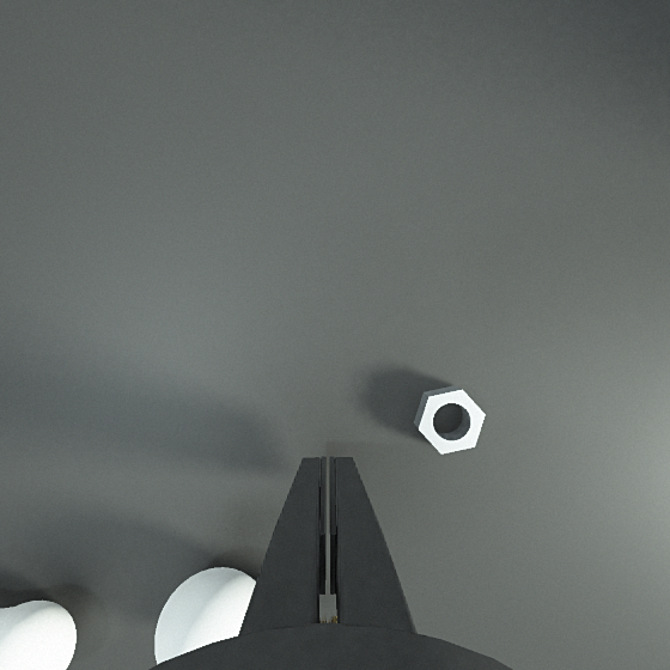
1. What depth does the camera see the bulb near (203, 611) at? I need it in inches. Number only.
4.4
2. I need to know: is the nut near (467, 424) over 4 in from the camera? (Y/N)
Y
3. How far is the spot at (7, 340) away from the nut near (467, 424)? I need it in inches. Number only.
5.3
4. i need the depth for the spot at (415, 404)
I need it in inches. Number only.
5.2
5. How far away does the spot at (257, 357) sit from the point where this was shot? I need it in inches. Number only.
5.3
6. Tell me the distance between the bulb near (203, 611) and the spot at (279, 457). I need it in inches. Number only.
1.6
7. Along the viewing direction, how far away is the spot at (108, 42)? I need it in inches. Number only.
5.2
8. What is the distance between the camera and the spot at (215, 229)? I need it in inches. Number only.
5.2
